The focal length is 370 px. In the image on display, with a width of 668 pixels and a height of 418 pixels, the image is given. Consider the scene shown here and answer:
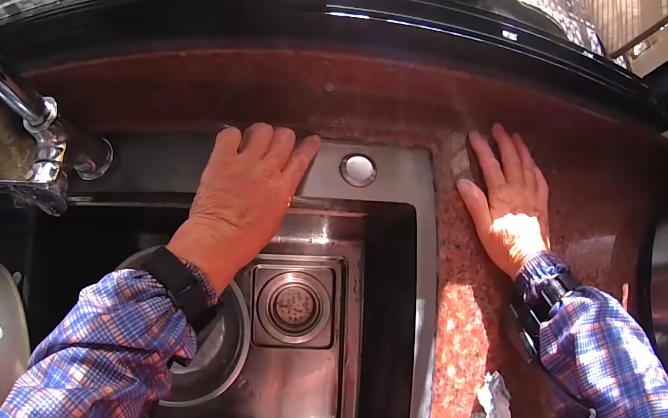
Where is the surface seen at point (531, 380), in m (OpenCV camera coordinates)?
(0.237, 0.193, 0.354)

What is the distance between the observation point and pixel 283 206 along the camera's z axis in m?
0.319

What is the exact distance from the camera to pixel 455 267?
1.225 ft

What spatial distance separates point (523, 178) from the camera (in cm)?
38.5

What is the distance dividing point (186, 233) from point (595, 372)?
0.354 metres

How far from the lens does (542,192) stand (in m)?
0.388

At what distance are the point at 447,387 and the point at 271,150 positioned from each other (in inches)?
11.65

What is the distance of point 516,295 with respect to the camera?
341 mm

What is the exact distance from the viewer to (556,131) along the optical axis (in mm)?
438

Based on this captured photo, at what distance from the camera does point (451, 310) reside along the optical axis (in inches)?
14.29

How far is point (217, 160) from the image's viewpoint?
30.2cm

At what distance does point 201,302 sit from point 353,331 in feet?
1.098

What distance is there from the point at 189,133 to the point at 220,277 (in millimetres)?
185

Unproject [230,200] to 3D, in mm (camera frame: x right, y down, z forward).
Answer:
(-85, -8, 296)

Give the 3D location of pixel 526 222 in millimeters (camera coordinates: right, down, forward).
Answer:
(207, 11, 358)

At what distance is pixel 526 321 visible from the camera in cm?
31.5
